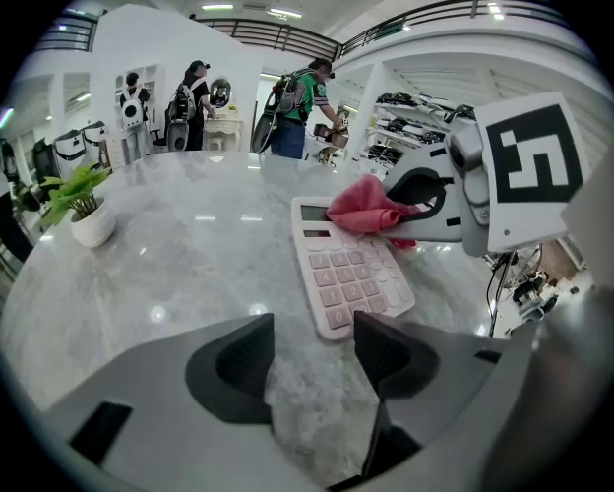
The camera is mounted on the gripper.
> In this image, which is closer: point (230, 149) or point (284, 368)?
Point (284, 368).
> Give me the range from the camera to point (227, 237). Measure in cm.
Approximately 15.6cm.
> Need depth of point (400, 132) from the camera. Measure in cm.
Approximately 142.9cm.
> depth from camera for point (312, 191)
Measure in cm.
Approximately 30.8cm.
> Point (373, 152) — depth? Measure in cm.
Approximately 201.7cm.
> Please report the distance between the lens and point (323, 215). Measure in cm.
Approximately 16.9cm.
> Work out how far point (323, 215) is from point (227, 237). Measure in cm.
Approximately 11.2cm.
